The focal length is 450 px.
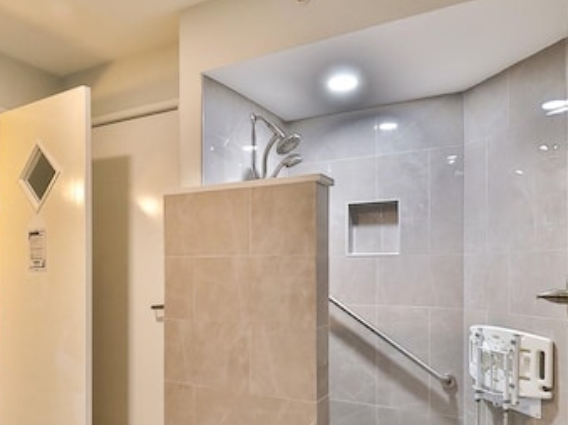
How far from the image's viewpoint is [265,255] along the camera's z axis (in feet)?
6.19

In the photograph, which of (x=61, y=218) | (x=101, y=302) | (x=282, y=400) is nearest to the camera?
(x=282, y=400)

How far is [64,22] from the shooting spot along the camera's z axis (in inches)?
97.3

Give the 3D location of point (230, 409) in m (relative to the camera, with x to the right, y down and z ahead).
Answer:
(-0.24, 0.87, 1.87)

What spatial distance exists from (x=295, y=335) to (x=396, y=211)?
4.39 ft

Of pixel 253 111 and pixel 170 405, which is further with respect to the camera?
pixel 253 111

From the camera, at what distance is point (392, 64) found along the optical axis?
233 cm

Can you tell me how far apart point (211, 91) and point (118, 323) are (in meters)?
1.49

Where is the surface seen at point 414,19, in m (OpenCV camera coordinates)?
(0.49, -0.73, 1.90)

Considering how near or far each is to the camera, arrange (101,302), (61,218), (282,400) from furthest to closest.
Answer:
(101,302), (61,218), (282,400)

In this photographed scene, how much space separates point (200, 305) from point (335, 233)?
122 cm

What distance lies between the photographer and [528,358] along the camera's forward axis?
2.08 m

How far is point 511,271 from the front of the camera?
7.52 feet

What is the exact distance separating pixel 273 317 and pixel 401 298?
3.82 feet

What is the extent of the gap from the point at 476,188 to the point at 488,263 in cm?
42

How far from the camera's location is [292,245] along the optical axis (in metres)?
1.84

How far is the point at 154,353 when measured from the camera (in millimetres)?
2541

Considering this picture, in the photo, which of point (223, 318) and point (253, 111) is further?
point (253, 111)

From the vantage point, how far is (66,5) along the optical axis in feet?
7.60

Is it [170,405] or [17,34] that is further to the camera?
[17,34]

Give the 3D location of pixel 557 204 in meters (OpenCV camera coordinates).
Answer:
(1.18, -0.01, 2.09)

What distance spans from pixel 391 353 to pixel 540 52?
5.62 ft
